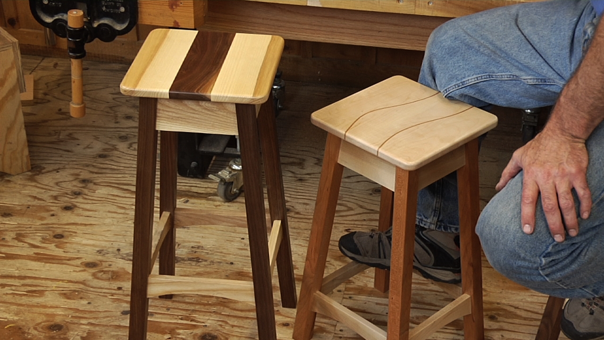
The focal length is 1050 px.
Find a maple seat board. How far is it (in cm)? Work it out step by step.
Location: (403, 123)
Opposite edges: (311, 117), (494, 126)
Size in pixels = √((494 - 311)² + (126 - 117)²) = 183 px
Actual size ≈ 38.7 cm
Distance from the camera = focal length × actual size / size in pixels = 1050 × 38.7 / 183 = 222.0 cm
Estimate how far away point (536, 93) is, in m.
2.34
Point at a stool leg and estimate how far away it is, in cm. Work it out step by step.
Location: (276, 199)
Opposite edges: (269, 96), (290, 306)
Size in pixels = √((290 - 269)² + (306 - 96)²) = 211 px
Actual size ≈ 49.2 cm
Distance from the camera = focal length × actual size / size in pixels = 1050 × 49.2 / 211 = 244.8 cm
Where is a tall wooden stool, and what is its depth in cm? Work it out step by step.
Location: (402, 165)
Opposite edges: (381, 337), (409, 80)
Size in pixels = √((409 - 381)² + (337 - 80)²) = 259 px
Actual size ≈ 55.5 cm
Distance from the camera = focal length × actual size / size in pixels = 1050 × 55.5 / 259 = 225.0 cm
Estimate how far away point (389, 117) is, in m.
2.23
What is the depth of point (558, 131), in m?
2.14
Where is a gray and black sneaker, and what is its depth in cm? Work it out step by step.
Location: (425, 251)
Opposite edges: (338, 242), (459, 259)
Size in pixels = √((459 - 338)² + (259 - 242)²) = 122 px
Actual size ≈ 29.4 cm
Distance from the camera = focal length × actual size / size in pixels = 1050 × 29.4 / 122 = 253.0 cm
